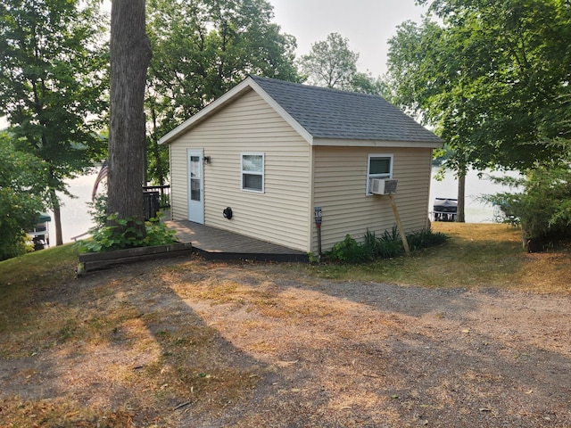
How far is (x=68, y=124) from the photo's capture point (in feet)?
50.3

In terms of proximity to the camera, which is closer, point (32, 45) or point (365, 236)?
point (365, 236)

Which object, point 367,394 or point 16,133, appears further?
point 16,133

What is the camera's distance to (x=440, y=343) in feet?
13.4

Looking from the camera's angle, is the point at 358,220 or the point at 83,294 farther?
the point at 358,220

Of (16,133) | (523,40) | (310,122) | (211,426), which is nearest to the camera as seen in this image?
(211,426)

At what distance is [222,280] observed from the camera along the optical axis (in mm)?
6812

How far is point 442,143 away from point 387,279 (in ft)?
17.2

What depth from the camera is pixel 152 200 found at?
13.0 m

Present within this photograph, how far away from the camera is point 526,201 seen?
801cm

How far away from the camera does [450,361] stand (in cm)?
365

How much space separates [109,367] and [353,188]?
6.68m

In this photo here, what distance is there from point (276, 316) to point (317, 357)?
4.06ft

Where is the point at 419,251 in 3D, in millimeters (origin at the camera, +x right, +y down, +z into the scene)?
(3377, 954, 10039)

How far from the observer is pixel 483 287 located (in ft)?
21.4

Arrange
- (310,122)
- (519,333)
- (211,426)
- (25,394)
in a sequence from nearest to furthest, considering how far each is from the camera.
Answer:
(211,426) → (25,394) → (519,333) → (310,122)

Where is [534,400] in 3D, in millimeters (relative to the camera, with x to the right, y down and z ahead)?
(1846, 1384, 2955)

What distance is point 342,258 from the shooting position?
862cm

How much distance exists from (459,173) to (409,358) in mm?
12952

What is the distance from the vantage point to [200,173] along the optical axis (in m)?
11.4

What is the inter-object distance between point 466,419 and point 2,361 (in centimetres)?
446

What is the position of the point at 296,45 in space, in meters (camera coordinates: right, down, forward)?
(0.69, -10.39, 24.67)

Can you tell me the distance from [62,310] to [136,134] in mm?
3982
